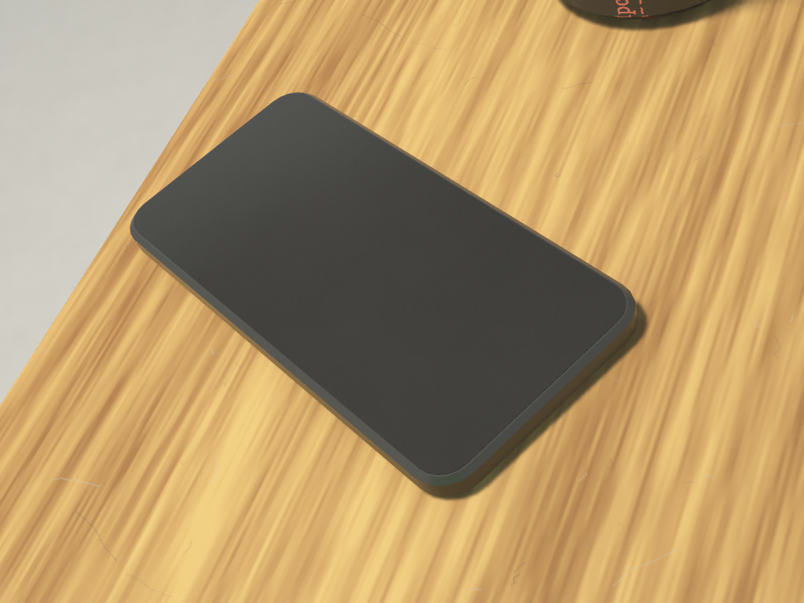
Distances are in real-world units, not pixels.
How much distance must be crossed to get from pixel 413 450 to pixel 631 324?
0.201 feet

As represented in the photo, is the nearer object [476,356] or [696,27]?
[476,356]

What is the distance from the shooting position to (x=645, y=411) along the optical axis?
12.06 inches

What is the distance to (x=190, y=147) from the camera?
41.4 cm

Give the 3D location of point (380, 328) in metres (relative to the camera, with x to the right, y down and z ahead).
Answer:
(-0.006, 0.007, 0.334)

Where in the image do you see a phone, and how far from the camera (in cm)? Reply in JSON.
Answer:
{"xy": [385, 289], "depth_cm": 34.1}

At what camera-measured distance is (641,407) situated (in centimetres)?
30.7

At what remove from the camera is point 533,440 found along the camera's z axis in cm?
31.0

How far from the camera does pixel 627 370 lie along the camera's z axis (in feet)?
1.033

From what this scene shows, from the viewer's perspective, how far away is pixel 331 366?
12.99 inches

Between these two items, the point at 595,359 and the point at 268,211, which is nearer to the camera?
the point at 595,359

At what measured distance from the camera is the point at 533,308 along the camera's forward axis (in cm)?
32.4

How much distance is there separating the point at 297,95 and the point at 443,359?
0.120 meters

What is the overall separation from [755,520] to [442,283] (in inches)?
3.97

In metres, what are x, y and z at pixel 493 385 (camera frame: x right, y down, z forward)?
(0.022, 0.020, 0.312)

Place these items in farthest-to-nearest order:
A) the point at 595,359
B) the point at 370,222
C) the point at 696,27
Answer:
the point at 696,27 → the point at 370,222 → the point at 595,359

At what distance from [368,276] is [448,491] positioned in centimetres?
7.0

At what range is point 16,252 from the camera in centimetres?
137.8
